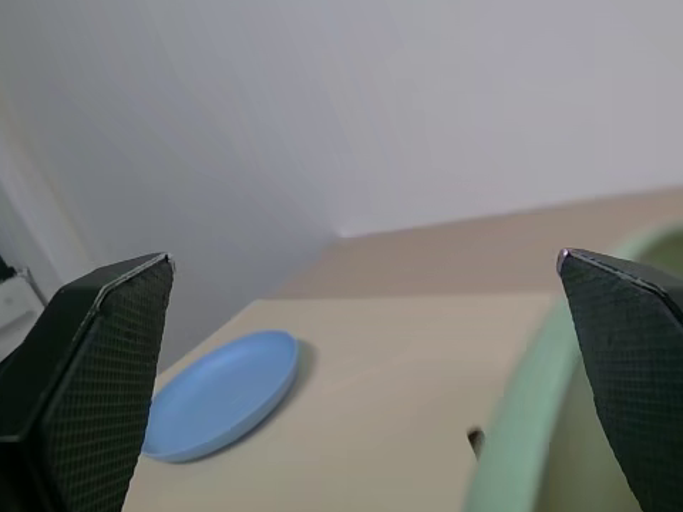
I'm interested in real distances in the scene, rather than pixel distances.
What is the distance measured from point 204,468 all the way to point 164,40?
0.683 m

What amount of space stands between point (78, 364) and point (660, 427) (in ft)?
0.243

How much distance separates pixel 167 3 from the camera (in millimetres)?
839

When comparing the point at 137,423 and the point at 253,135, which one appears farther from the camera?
the point at 253,135

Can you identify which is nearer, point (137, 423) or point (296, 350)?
point (137, 423)

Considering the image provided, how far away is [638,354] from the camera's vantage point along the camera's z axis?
3.18 inches

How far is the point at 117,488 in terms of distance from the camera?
0.074 meters

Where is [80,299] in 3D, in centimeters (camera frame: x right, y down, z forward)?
(-3.4, 0.6, 7.1)

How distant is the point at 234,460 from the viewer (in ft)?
1.588

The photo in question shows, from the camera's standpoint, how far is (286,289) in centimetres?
82.5

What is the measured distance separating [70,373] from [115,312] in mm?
13

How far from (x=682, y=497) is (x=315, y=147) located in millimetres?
784

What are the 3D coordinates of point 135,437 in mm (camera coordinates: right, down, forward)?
(-30, 26, 81)

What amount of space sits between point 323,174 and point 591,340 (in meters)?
0.766

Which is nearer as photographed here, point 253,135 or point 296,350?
point 296,350

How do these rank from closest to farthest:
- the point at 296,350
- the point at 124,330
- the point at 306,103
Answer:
the point at 124,330
the point at 296,350
the point at 306,103

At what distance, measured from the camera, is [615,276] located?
0.285 feet

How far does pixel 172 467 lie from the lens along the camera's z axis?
518 mm

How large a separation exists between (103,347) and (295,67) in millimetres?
761

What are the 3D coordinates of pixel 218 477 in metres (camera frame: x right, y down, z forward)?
(-0.103, 0.185, 0.469)

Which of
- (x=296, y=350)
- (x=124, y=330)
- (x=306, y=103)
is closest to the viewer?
(x=124, y=330)

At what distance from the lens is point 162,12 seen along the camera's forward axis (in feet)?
2.797

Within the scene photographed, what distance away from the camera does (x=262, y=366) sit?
1.977ft
